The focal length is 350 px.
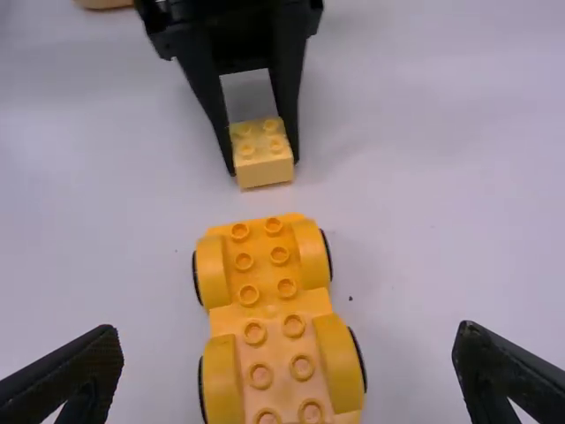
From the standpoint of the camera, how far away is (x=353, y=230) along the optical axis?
189 millimetres

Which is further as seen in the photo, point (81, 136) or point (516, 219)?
point (81, 136)

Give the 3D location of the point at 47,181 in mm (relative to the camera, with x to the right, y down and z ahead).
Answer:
(-150, -22, 217)

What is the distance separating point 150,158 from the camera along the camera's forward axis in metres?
0.226

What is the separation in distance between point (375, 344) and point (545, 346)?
0.245ft

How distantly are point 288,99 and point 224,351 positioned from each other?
12.9cm

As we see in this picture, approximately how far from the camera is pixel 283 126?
204mm

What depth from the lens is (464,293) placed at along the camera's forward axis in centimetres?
16.7

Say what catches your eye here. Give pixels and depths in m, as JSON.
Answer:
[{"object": "pale yellow two-by-two brick", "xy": [265, 172], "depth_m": 0.197}]

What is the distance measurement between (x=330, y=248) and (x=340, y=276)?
0.017 m

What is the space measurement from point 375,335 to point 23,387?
5.22 inches

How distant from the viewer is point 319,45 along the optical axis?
296mm

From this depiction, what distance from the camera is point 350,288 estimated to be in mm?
171

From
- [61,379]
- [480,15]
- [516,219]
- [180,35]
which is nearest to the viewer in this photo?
[61,379]

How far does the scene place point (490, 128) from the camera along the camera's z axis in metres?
0.231

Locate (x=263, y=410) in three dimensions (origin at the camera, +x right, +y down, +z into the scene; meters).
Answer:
(-0.007, 0.068, 0.120)

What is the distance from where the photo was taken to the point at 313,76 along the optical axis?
0.887 feet

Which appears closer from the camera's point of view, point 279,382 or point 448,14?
point 279,382
